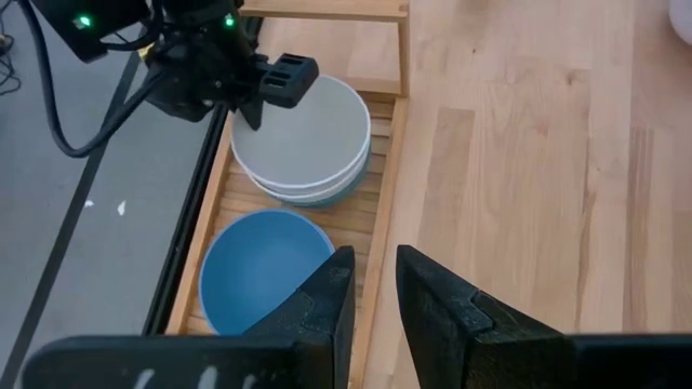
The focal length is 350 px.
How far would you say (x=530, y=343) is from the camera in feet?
0.137

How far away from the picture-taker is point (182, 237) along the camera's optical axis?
476 mm

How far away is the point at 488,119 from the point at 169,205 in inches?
53.03

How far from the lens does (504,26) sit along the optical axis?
19.56 inches

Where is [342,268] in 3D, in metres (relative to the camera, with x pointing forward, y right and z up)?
(0.084, -0.002, -0.017)

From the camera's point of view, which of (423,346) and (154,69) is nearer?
(423,346)

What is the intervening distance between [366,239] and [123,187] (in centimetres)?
144.8

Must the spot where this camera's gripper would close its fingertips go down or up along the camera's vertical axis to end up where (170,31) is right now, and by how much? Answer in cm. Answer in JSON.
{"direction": "up", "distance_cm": 16.0}

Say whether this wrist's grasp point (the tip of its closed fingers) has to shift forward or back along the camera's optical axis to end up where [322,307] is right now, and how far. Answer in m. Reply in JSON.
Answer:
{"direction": "back", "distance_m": 0.044}

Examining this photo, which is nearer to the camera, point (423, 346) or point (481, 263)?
point (423, 346)

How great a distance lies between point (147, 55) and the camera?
0.305m

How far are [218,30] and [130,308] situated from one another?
140.4 cm

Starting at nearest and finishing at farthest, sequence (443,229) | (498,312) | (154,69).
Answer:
1. (498,312)
2. (154,69)
3. (443,229)

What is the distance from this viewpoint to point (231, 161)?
50.0cm

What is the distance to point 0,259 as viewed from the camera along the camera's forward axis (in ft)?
4.888

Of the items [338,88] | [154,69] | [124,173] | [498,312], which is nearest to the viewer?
[498,312]

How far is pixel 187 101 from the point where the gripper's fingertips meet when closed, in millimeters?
280

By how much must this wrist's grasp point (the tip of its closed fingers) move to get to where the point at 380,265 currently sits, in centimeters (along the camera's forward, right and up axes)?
(31.2, 2.7, -6.2)

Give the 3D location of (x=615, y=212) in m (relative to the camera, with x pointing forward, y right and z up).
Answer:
(0.412, 0.318, -0.017)

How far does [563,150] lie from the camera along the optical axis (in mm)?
440

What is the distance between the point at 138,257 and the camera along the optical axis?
139.7 cm

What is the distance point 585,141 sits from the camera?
1.439ft

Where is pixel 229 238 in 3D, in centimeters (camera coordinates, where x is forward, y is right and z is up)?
(39.1, -13.3, -4.5)

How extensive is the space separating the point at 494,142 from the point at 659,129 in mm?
196

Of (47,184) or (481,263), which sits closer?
(481,263)

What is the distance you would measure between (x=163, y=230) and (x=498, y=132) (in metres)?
1.360

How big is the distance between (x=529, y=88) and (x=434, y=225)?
0.751 ft
